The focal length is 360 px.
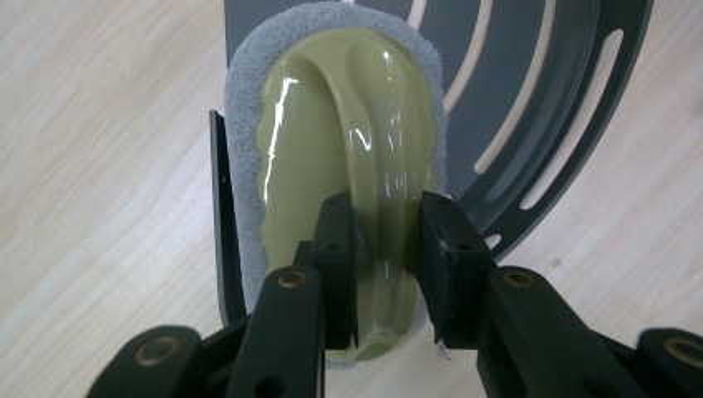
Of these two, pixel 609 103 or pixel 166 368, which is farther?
pixel 609 103

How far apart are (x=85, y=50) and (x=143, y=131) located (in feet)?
0.166

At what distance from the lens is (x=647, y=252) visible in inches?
9.52

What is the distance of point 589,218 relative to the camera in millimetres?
235

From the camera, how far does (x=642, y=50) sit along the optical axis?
8.90 inches

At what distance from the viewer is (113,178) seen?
20.0 centimetres

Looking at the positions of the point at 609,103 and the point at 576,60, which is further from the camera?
the point at 576,60

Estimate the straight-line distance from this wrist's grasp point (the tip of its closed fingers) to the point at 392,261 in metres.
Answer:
0.014

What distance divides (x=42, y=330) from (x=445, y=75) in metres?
0.276

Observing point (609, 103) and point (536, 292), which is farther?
point (609, 103)

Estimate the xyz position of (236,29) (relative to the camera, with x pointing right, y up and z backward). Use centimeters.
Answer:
(-6.3, 9.4, -19.7)

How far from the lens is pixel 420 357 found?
9.11 inches

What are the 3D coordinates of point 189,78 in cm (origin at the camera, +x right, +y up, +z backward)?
(-8.9, 6.7, -19.8)

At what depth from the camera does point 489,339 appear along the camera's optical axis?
2.92 inches

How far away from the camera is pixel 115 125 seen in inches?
7.74

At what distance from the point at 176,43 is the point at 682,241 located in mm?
344

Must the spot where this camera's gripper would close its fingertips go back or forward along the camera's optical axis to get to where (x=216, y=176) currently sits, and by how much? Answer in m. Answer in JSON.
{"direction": "forward", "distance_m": 0.059}

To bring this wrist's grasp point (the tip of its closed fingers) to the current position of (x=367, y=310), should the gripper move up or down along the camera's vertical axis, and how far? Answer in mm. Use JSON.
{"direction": "down", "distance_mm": 26}

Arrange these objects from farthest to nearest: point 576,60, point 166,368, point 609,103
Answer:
point 576,60
point 609,103
point 166,368

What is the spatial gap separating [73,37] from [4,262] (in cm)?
13.0

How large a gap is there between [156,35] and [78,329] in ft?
0.566

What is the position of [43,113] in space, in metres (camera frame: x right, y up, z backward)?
(-0.166, 0.046, -0.192)

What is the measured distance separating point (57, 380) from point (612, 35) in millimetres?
394

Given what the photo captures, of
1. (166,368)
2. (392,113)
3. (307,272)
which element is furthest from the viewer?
(392,113)

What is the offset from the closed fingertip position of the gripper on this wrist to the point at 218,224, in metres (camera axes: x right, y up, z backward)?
(-0.075, -0.005, -0.061)

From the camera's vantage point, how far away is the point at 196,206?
20.6 centimetres

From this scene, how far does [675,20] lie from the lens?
8.91 inches
